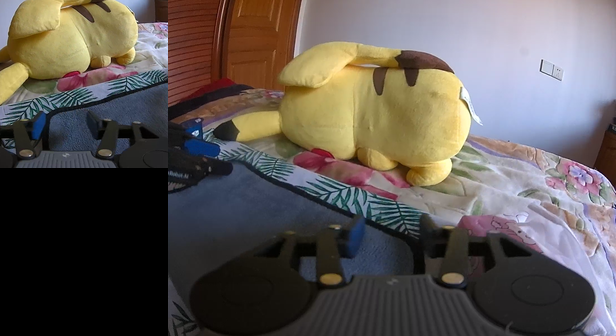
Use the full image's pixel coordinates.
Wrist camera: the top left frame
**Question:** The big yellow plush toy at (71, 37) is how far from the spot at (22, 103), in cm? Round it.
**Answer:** 18

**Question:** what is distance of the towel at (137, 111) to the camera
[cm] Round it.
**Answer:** 19

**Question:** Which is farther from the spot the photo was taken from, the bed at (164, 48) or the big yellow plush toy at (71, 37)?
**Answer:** bed

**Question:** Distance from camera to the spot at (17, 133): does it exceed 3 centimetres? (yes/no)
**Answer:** Yes.

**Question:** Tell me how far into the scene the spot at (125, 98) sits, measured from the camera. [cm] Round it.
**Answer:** 22

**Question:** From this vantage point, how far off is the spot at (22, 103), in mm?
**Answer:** 229

